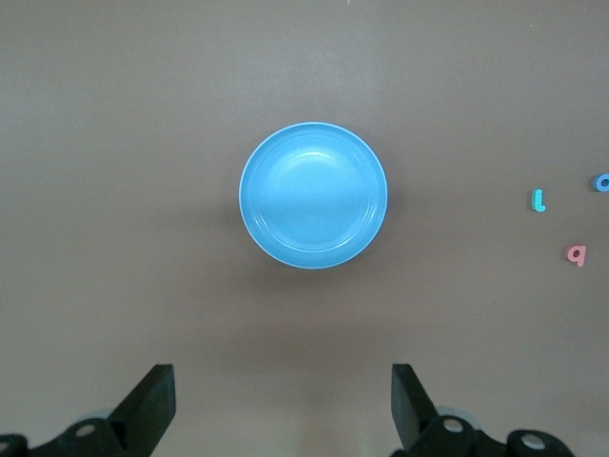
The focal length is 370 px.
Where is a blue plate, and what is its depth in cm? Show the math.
Position in the image: (314, 185)
Opposite edges: (239, 195), (386, 195)
Size in the image = 386 − 239 = 147 px
Physical size ≈ 19.6 cm
Depth = focal length × physical size / size in the image = 370 × 19.6 / 147 = 49.3 cm
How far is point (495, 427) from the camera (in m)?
0.612
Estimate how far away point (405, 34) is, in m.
0.461
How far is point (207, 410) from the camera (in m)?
0.599
